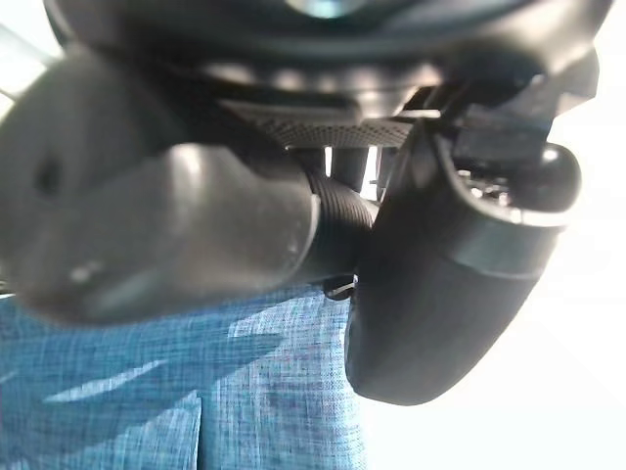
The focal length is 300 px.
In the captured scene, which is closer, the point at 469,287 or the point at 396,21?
the point at 396,21

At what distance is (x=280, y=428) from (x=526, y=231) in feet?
0.568

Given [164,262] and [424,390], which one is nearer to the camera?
[164,262]

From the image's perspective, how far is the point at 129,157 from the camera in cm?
3.7

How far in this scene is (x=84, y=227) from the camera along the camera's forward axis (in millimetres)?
37

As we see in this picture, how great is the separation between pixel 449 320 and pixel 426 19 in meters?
0.059

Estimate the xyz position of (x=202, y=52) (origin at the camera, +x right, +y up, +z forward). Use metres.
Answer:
(-0.018, 0.028, 0.043)

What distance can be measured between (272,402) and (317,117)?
170 mm

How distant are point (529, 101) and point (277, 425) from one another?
7.46 inches

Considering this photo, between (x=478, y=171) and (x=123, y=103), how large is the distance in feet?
0.190

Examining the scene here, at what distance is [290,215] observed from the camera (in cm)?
6.2

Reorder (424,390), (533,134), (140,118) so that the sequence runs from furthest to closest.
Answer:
(424,390) → (533,134) → (140,118)

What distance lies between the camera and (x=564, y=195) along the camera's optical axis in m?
0.056

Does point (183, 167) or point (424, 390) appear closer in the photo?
point (183, 167)

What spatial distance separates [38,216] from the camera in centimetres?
3.8

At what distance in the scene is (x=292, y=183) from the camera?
0.064m

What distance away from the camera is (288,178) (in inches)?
2.45

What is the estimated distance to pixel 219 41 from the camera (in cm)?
4.1

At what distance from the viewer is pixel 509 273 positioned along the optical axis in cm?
6.0

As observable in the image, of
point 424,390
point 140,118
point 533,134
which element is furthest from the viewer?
point 424,390

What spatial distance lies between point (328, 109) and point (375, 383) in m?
0.082

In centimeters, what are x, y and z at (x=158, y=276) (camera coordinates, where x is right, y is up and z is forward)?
(-2.2, -0.4, 3.9)

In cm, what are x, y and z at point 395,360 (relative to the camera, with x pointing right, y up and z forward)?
(2.0, -3.3, 8.5)
